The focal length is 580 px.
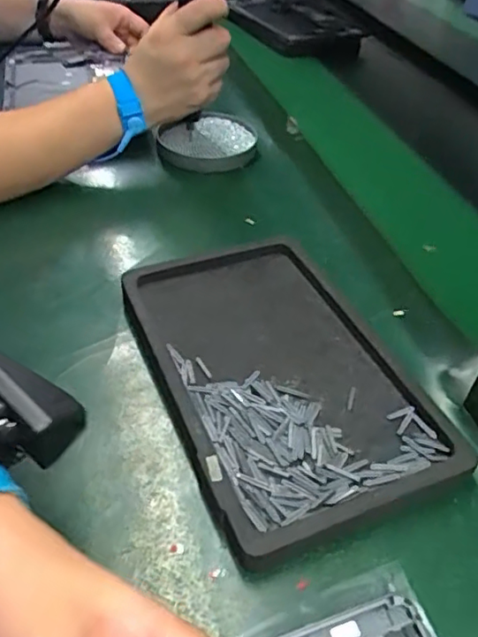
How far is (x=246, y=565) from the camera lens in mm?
323

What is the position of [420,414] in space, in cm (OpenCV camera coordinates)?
(11.8, 6.2, 38.4)

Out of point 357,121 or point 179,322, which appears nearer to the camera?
point 179,322

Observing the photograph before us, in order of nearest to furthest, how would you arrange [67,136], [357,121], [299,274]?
[299,274]
[67,136]
[357,121]

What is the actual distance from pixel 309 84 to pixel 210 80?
29.3 cm

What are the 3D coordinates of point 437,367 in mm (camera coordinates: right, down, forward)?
(148, 36, 439)

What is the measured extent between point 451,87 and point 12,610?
85.6 centimetres

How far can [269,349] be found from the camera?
424 millimetres

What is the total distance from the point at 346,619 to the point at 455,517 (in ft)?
0.39

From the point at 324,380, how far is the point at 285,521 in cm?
11.1

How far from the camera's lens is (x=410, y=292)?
18.64 inches

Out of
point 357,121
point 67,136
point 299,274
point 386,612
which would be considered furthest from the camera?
point 357,121

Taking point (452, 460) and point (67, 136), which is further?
point (67, 136)

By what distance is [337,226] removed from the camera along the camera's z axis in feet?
1.80

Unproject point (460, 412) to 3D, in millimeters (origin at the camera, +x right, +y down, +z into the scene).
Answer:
(147, 62, 393)

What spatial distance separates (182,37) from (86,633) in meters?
0.49

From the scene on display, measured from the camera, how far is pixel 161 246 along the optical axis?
55.1cm

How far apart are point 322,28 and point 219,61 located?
0.51 meters

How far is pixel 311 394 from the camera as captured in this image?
1.291ft

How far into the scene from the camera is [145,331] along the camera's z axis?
1.362 feet

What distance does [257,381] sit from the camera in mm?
398

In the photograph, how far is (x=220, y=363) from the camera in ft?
1.34

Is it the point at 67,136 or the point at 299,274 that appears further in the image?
the point at 67,136
